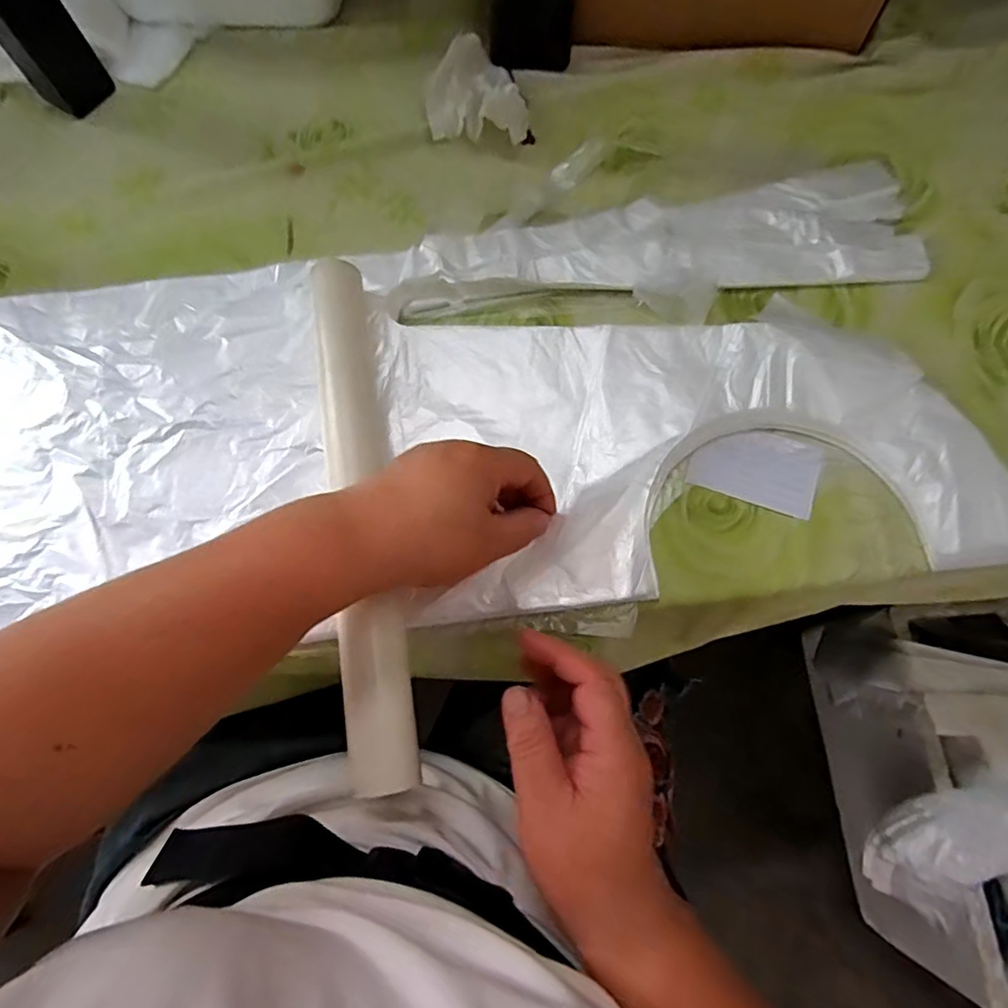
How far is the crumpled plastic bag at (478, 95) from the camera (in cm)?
51.8
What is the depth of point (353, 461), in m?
0.353
